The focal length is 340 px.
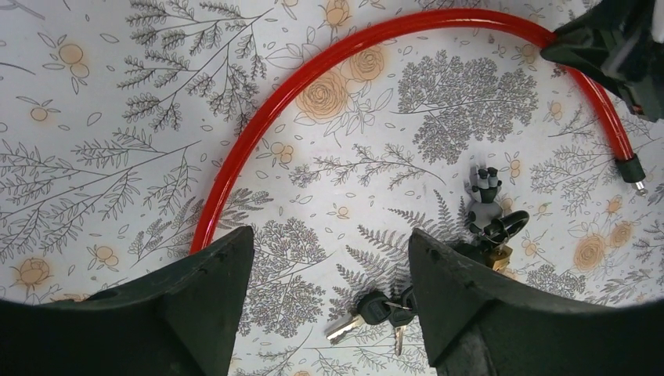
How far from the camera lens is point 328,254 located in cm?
27.8

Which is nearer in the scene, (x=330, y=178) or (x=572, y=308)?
(x=572, y=308)

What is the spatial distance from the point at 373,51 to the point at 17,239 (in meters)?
0.28

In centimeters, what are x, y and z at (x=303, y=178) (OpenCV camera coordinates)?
(-2.3, -1.0, 25.7)

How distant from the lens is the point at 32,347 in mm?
45

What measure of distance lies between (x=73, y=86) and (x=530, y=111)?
0.34 metres

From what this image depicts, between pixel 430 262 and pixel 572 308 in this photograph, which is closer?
pixel 572 308

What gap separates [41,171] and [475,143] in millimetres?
319

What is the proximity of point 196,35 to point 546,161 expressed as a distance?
31.0 centimetres

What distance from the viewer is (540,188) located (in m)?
0.32

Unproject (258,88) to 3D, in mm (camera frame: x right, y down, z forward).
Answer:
(-52, -72, 235)

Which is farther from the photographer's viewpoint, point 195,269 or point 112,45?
point 112,45

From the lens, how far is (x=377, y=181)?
0.27m

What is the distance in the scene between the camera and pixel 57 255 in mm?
228

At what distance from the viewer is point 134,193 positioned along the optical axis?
0.23 metres

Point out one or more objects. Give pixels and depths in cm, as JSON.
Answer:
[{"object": "keys", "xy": [377, 310], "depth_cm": 28.8}, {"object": "padlock", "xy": [499, 256], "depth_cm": 29.7}]

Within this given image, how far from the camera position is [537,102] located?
0.29 m

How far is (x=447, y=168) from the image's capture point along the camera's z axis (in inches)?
11.24
